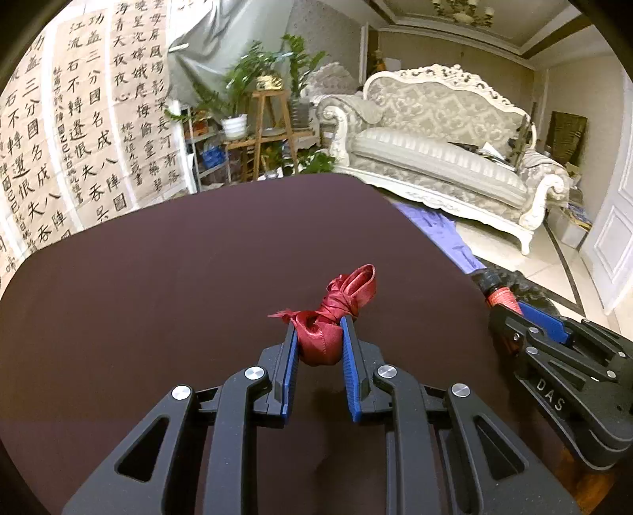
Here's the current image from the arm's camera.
is the camera less than 3000 mm away from the point at [268, 159]
1. No
2. Yes
2

How far into the scene is the point at [343, 309], counting from the camera?
1. 125 mm
2. 236 mm
1

how far away is the point at [391, 349] from the point at [268, 159]
1. 1458 mm
2. 941 mm
1

What distance separates the point at [453, 121] from the camera?
1. 1512 mm
2. 455 mm
3. 830 mm
1

How far is the point at [353, 262] from me, looking through this camera?
1. 127 mm
2. 231 mm
2

